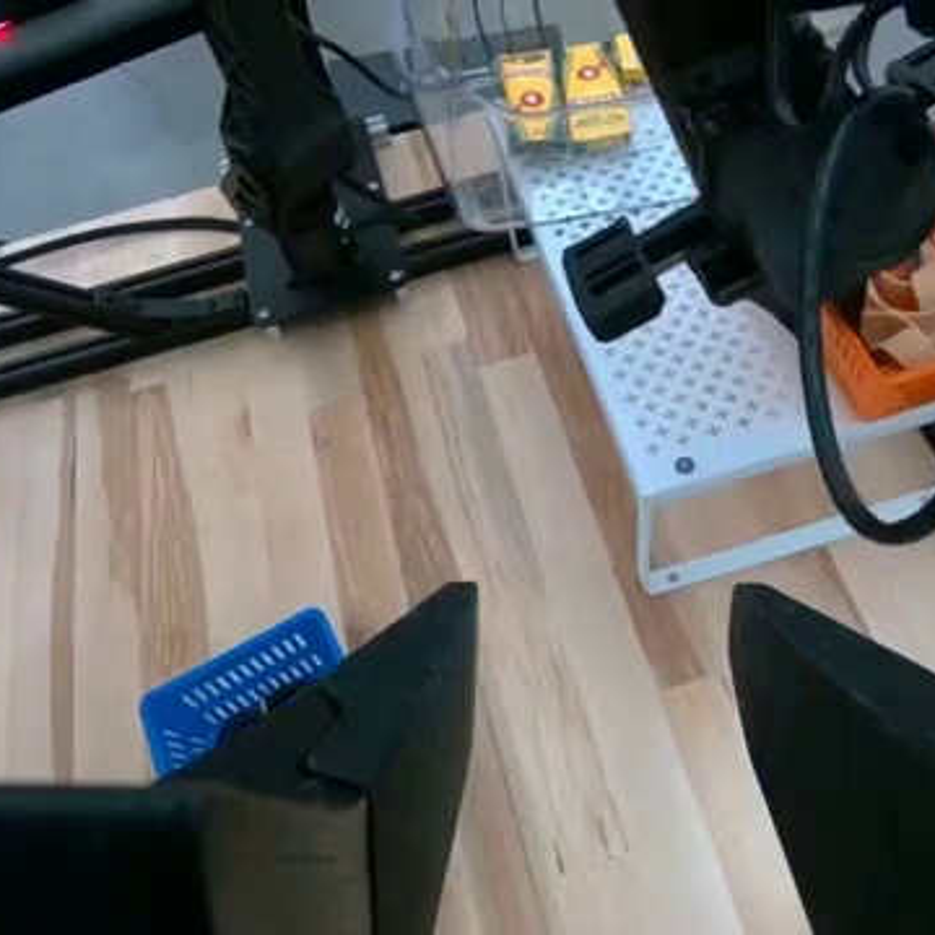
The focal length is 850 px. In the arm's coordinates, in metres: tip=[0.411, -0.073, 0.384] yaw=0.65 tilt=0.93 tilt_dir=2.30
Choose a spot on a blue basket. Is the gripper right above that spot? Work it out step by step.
Blue basket: at (188, 710)
Going straight down, the gripper lands at: (627, 915)
Offset right in the image ≈ -0.244 m
Offset up in the image ≈ 0.102 m
Image right, in the arm's axes = (cos(yaw), sin(yaw)) = (cos(0.65), sin(0.65)) = (0.796, 0.605)
Image up, in the arm's axes = (-sin(yaw), cos(yaw)) = (-0.605, 0.796)
Move = offset right × image right + offset up × image up = -0.244 × (0.796, 0.605) + 0.102 × (-0.605, 0.796) = (-0.256, -0.066) m
Goal = tip + move = (0.411, -0.073) + (-0.256, -0.066) = (0.155, -0.139) m
Length of the move = √((-0.256)² + (-0.066)²) = 0.264 m
Lined up (within 0.02 m)? 0.264 ≥ 0.02, so no
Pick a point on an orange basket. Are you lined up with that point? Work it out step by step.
Orange basket: at (884, 390)
Going straight down, the gripper lands at: (627, 915)
Offset right in the image ≈ 0.129 m
Offset up in the image ≈ 0.198 m
Image right, in the arm's axes = (cos(yaw), sin(yaw)) = (cos(0.65), sin(0.65)) = (0.796, 0.605)
Image up, in the arm's axes = (-sin(yaw), cos(yaw)) = (-0.605, 0.796)
Move = offset right × image right + offset up × image up = 0.129 × (0.796, 0.605) + 0.198 × (-0.605, 0.796) = (-0.017, 0.236) m
Goal = tip + move = (0.411, -0.073) + (-0.017, 0.236) = (0.394, 0.163) m
Length of the move = √((-0.017)² + 0.236²) = 0.237 m
Lined up (within 0.02 m)? 0.237 ≥ 0.02, so no
